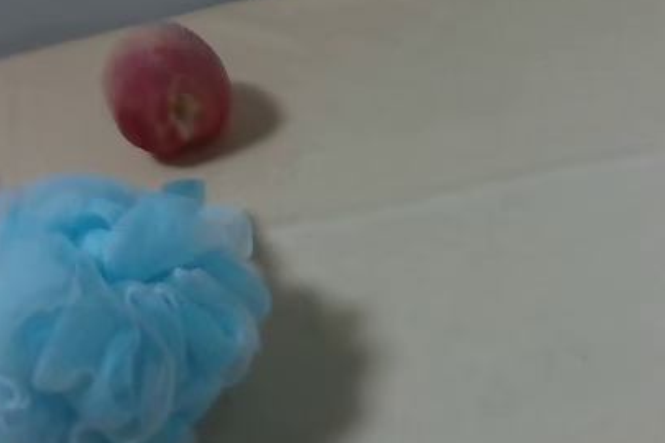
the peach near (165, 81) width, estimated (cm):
6.4
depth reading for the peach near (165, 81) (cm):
53.5
